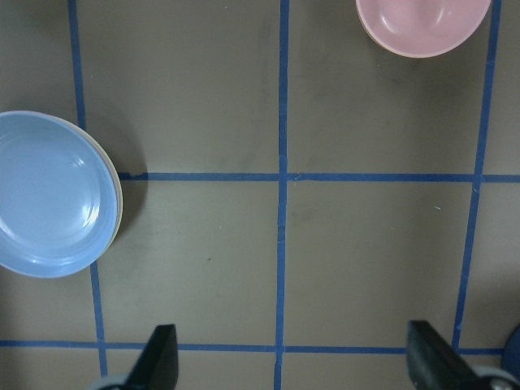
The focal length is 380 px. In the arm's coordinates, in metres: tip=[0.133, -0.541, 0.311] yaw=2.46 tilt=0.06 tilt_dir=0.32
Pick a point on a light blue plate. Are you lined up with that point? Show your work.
Light blue plate: at (58, 194)
Going straight down, the gripper lands at: (280, 205)
Error right in the picture ≈ -0.277 m
Error up in the picture ≈ 0.018 m
Picture right, in the arm's axes = (cos(yaw), sin(yaw)) = (cos(2.46), sin(2.46)) = (-0.777, 0.630)
Picture up, in the arm's axes = (-sin(yaw), cos(yaw)) = (-0.630, -0.777)
Move = error right × picture right + error up × picture up = -0.277 × (-0.777, 0.630) + 0.018 × (-0.630, -0.777) = (0.204, -0.188) m
Goal = tip + move = (0.133, -0.541) + (0.204, -0.188) = (0.337, -0.729) m
Distance to move = √(0.204² + (-0.188)²) = 0.277 m
Lined up (within 0.02 m)? 0.277 ≥ 0.02, so no
